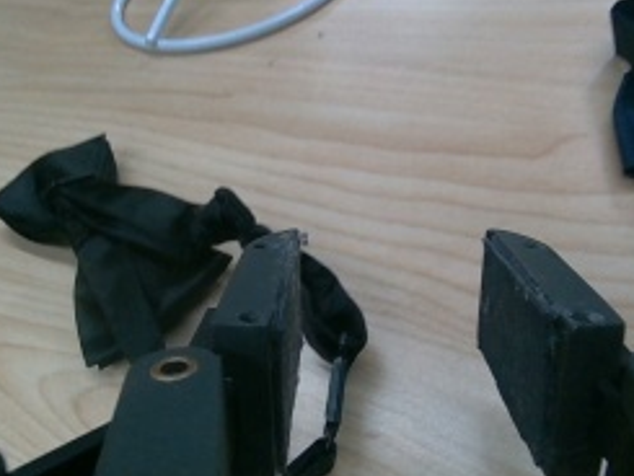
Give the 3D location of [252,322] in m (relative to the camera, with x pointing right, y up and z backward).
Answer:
(-0.008, -0.011, -0.075)

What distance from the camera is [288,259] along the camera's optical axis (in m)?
0.093

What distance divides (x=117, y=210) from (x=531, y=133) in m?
0.132

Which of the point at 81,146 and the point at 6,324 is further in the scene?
the point at 81,146

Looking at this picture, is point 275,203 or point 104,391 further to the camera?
point 275,203

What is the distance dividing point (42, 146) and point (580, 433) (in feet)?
0.781

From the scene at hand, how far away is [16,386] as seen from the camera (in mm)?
166

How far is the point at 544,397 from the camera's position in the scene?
0.074 metres

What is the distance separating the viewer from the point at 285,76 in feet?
0.768

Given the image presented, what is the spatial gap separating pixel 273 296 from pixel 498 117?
13.6 centimetres

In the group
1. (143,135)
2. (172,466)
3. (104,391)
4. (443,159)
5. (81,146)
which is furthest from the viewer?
(143,135)

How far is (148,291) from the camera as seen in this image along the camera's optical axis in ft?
0.530

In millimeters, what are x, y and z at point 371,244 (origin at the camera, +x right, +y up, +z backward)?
(16, -2, -167)

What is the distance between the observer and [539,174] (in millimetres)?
167

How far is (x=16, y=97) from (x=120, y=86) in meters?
0.058

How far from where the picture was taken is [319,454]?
0.127 meters

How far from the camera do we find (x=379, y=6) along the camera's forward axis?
0.251 m

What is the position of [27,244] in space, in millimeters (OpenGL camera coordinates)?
(-103, -2, -206)

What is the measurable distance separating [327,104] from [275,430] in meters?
0.159

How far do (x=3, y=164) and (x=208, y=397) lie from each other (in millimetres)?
220

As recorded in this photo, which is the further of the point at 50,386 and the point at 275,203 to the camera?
the point at 275,203

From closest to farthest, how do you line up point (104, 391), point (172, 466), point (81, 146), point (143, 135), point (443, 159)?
point (172, 466) < point (104, 391) < point (443, 159) < point (81, 146) < point (143, 135)

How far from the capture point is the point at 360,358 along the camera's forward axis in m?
0.144
